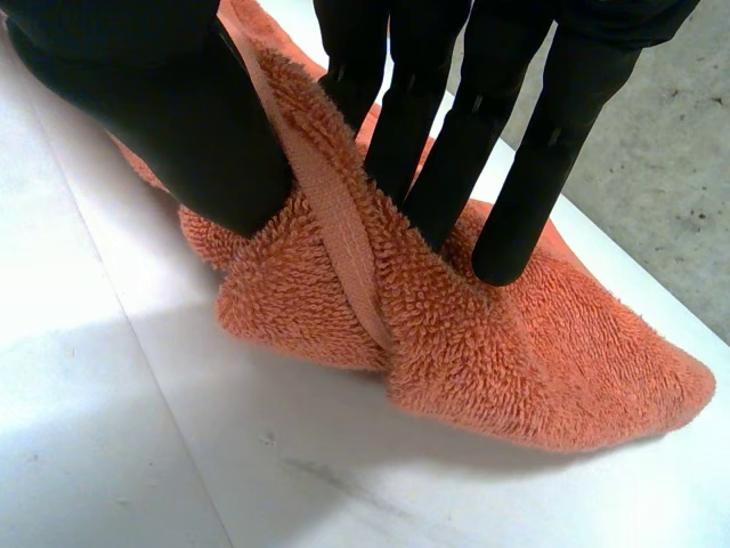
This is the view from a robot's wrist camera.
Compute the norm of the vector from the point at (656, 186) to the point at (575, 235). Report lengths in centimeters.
Around 10.9 cm
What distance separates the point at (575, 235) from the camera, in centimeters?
Around 49.5 cm
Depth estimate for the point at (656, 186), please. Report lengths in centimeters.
Around 49.9 cm
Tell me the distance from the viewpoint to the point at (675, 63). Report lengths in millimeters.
Around 474 mm
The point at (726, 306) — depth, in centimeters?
Around 47.1 cm
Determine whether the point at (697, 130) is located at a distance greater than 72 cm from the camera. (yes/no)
No
